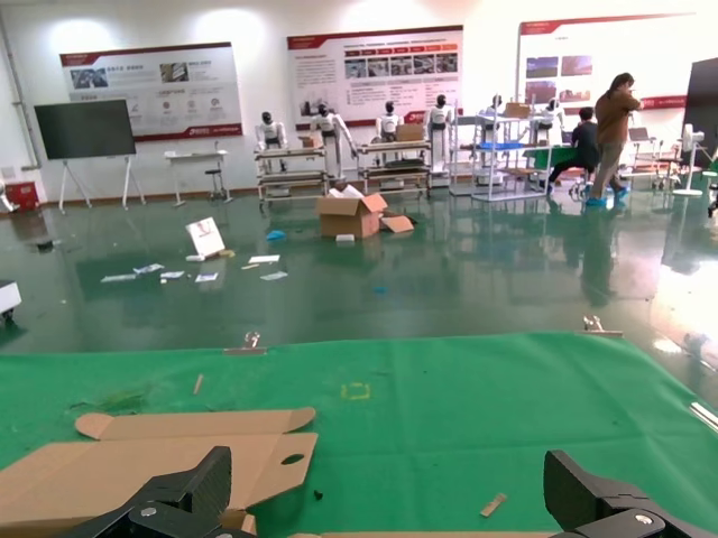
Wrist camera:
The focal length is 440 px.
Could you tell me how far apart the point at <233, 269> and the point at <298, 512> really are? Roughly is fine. Somewhere around 3.5 m.
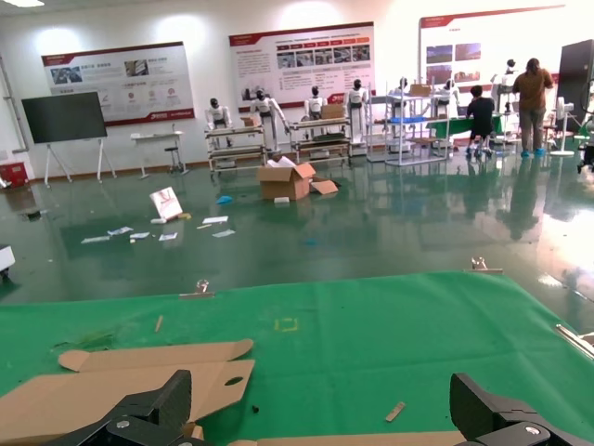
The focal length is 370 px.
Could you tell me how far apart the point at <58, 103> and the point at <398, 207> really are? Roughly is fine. Somewhere around 5.9 m.
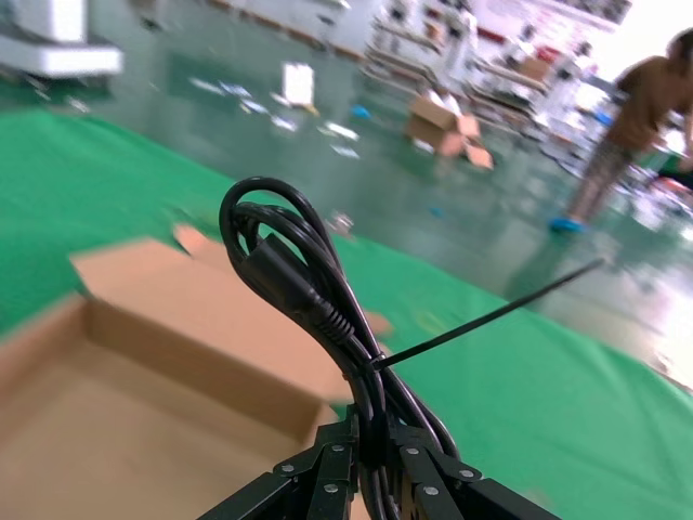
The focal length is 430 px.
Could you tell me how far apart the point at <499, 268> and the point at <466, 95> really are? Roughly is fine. Somewhere around 4.1 m.
